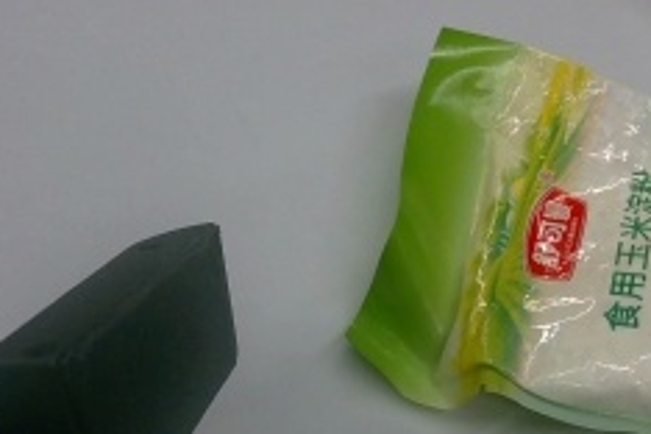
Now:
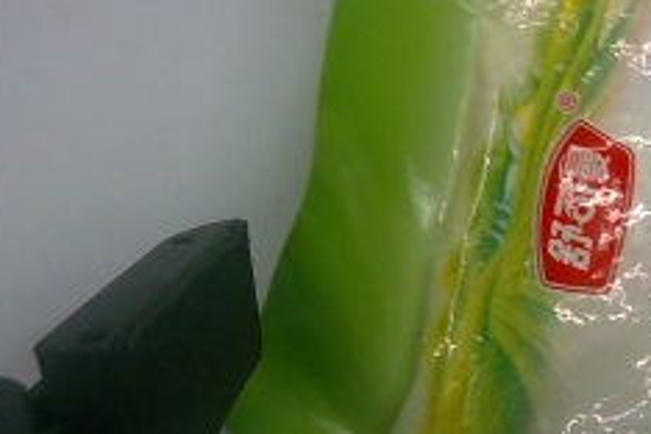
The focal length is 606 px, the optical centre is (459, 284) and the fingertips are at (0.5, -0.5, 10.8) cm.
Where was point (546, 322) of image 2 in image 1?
[529, 294]
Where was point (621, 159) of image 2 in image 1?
[579, 207]
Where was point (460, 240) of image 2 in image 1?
[480, 250]
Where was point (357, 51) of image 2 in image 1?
[421, 152]
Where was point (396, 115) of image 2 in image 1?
[443, 185]
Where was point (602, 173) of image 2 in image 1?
[566, 215]
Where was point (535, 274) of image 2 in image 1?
[524, 268]
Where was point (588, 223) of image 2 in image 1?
[557, 242]
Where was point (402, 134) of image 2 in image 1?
[446, 195]
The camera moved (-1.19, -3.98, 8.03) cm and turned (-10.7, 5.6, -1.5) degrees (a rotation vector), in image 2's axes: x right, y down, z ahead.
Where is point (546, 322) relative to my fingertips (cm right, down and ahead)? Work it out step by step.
Match in image 1: (529, 294)
Lens distortion: small
With the camera's turn undone = (529, 294) rotated by (10.7, -5.6, 1.5) degrees = (471, 181)
Shift in y = 181 − 322 = -141 px
Pixels from centre = 181 − 284 = -103 px
Depth = (focal length × move down − pixels from centre × move ahead) ÷ shift = (606 × (-3.98) − (-103) × 8.03) ÷ (-141) = (-2411.88 − (-827.09)) ÷ (-141) = -1584.79 ÷ (-141) = 11.2 cm
Right of the camera = (x − centre x) × depth ÷ focal length = (546 − 459) × 11.2 ÷ 606 = 1.6 cm
Down from the camera = (y − centre y) × depth ÷ focal length = (322 − 284) × 11.2 ÷ 606 = 0.7 cm
From the fingertips = (right, down, depth) − fingertips = (1.6, 0.7, 11.2) − (0.5, -0.5, 10.8) = (1.1, 1.2, 0.4) cm
Is that point where the fingertips would close? maybe
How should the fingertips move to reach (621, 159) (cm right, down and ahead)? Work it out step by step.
Match in image 1: (579, 207)
Lens distortion: small
With the camera's turn undone = (579, 207) rotated by (10.7, -5.6, 1.5) degrees = (525, 92)
Shift in x = 525 − 621 = -96 px
Pixels from centre = 525 − 459 = 66 px
Depth = (focal length × move right − pixels from centre × move ahead) ÷ shift = (606 × (-1.19) − 66 × 8.03) ÷ (-96) = (-721.14 − 529.98) ÷ (-96) = -1251.12 ÷ (-96) = 13.0 cm
Right of the camera = (x − centre x) × depth ÷ focal length = (621 − 459) × 13.0 ÷ 606 = 3.5 cm
Down from the camera = (y − centre y) × depth ÷ focal length = (159 − 284) × 13.0 ÷ 606 = -2.7 cm
From the fingertips = (right, down, depth) − fingertips = (3.5, -2.7, 13.0) − (0.5, -0.5, 10.8) = (3.0, -2.2, 2.2) cm
Is that point where the fingertips would close? no
